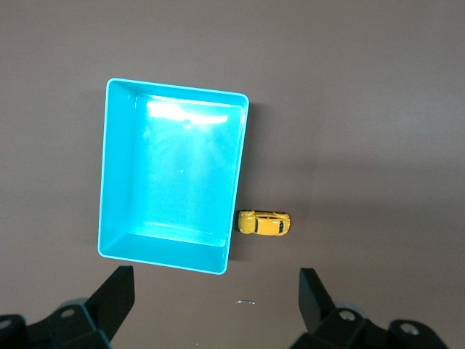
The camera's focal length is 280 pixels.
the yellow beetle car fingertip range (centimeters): 40.5
